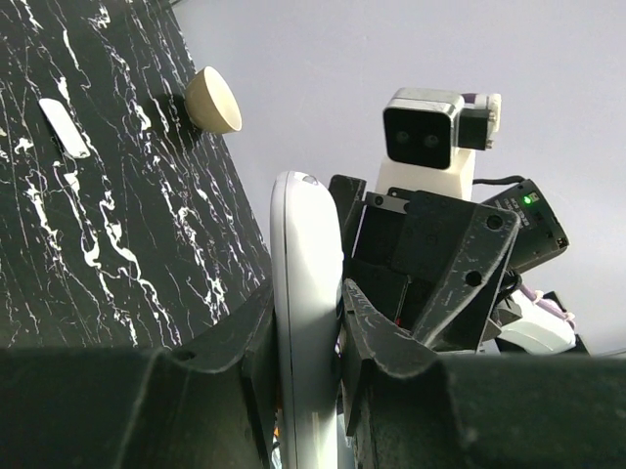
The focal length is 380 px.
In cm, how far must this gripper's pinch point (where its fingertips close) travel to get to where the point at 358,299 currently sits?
3.6

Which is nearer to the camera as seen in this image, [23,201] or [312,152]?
[23,201]

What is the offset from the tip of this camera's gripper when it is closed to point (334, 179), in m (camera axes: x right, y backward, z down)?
(0.014, -0.092, -0.056)

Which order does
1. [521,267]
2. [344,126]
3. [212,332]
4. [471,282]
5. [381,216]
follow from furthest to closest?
[344,126]
[521,267]
[381,216]
[471,282]
[212,332]

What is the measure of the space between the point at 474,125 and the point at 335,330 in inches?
6.38

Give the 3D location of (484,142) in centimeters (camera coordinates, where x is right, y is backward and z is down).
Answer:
(9.8, -21.9, -5.5)

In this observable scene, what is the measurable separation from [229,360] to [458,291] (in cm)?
14.2

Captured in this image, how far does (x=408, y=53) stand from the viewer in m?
0.743

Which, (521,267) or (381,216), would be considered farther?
(521,267)

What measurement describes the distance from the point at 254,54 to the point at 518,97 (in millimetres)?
533

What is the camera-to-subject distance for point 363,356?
0.245 ft

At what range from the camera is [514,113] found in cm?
72.0

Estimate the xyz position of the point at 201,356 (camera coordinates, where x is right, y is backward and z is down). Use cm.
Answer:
(-2.2, -7.3, 2.3)

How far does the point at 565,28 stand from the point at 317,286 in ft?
2.726

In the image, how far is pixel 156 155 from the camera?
51.0 cm

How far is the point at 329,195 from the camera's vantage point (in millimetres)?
110

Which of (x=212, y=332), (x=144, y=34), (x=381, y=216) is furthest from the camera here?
(x=144, y=34)

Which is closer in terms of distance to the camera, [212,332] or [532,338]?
[212,332]

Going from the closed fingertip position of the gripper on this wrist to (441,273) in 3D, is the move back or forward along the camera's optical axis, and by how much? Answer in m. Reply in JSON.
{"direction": "forward", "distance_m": 0.070}

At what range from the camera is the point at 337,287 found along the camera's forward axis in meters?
0.111

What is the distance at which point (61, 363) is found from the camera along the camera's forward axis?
1.31 inches

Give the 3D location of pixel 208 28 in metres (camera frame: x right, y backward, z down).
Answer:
(-0.226, -0.810, -0.449)

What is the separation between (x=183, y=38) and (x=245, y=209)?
36.2cm

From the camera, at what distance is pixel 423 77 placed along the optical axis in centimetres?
74.4

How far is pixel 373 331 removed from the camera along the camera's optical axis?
3.59 inches

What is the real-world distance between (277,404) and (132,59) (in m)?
0.581

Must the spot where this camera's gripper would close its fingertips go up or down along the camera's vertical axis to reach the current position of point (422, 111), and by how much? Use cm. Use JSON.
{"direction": "up", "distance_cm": 9.0}
